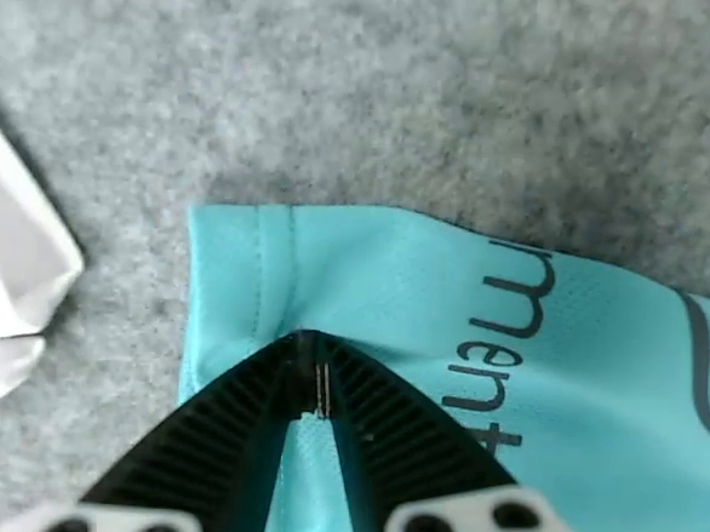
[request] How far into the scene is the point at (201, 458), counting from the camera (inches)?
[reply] 3.5 inches
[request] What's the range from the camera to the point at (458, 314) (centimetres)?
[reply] 11.2 centimetres
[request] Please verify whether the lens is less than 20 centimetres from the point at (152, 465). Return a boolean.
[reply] true
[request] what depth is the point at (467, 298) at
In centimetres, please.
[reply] 11.1 centimetres
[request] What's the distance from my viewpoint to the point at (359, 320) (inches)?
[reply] 4.5 inches
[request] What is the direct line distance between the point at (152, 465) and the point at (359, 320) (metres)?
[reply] 0.047 metres
